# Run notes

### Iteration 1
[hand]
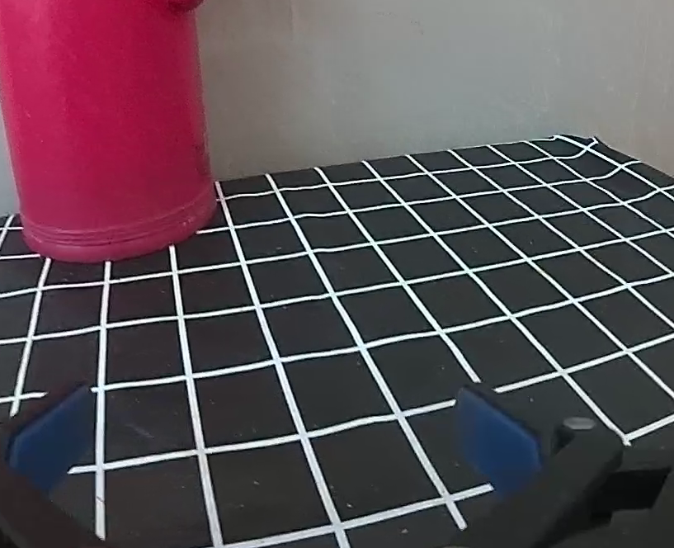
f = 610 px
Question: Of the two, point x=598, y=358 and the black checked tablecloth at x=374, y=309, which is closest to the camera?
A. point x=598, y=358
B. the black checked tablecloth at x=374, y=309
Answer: A

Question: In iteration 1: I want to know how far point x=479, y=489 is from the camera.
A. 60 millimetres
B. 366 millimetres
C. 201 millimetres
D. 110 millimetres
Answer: C


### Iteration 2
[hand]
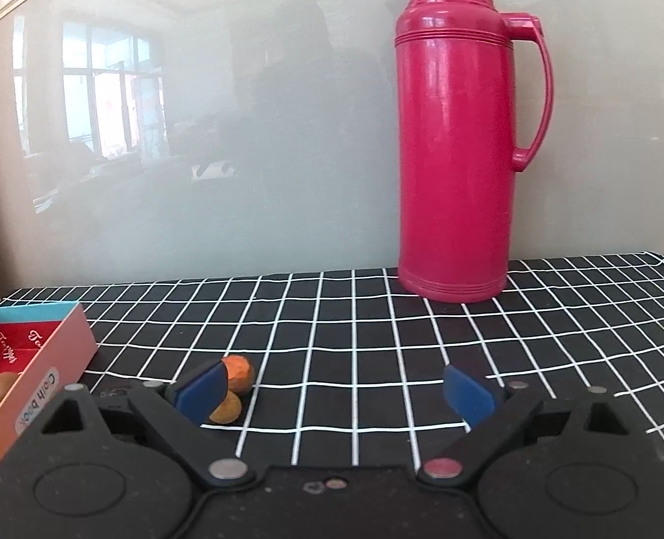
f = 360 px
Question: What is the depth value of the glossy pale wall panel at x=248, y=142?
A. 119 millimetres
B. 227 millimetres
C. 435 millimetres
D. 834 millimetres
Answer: C

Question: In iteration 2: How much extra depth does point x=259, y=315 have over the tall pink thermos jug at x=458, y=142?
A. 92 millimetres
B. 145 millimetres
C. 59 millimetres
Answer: C

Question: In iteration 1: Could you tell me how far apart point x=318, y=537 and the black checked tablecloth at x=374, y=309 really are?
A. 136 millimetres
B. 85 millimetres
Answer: A

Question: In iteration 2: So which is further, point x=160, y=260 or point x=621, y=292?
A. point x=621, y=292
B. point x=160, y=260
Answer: B

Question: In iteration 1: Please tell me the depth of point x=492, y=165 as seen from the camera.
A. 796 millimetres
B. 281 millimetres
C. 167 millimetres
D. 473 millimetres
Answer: D

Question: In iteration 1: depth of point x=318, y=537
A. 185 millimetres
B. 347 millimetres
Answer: A

